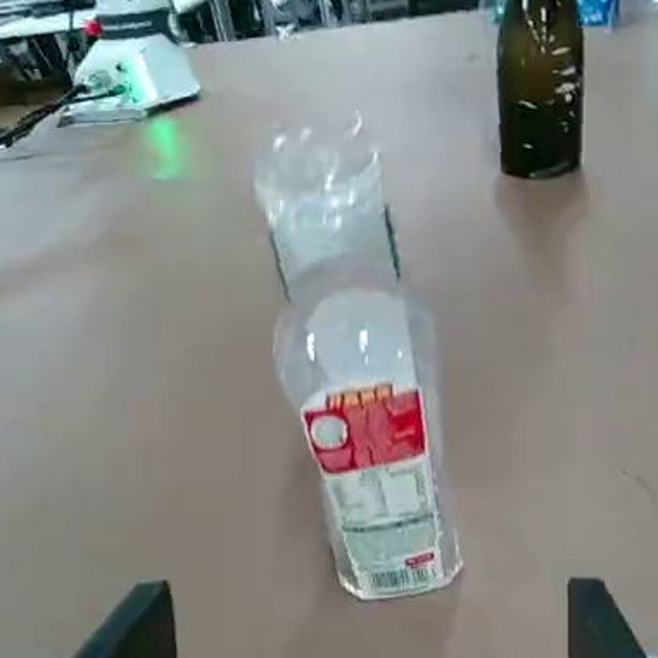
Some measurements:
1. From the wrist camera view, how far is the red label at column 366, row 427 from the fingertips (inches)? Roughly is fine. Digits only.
3
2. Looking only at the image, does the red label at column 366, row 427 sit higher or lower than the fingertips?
higher
